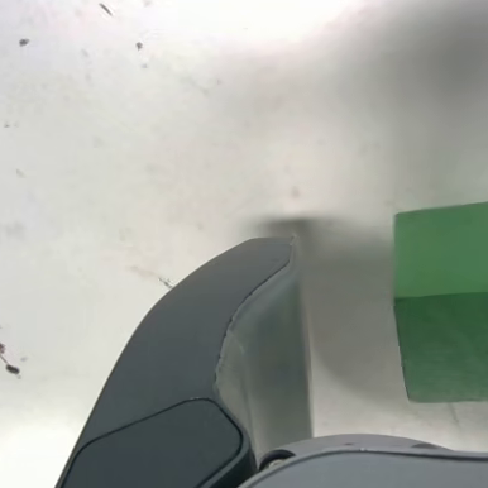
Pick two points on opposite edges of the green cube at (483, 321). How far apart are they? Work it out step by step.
Real size ~ 5.4 cm
Edges: (481, 203), (485, 400)
Size in pixels = sqrt((485 - 481)**2 + (400 - 203)**2) = 197 px
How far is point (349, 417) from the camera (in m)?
0.212
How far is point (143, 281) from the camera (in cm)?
18.2
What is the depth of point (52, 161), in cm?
15.5
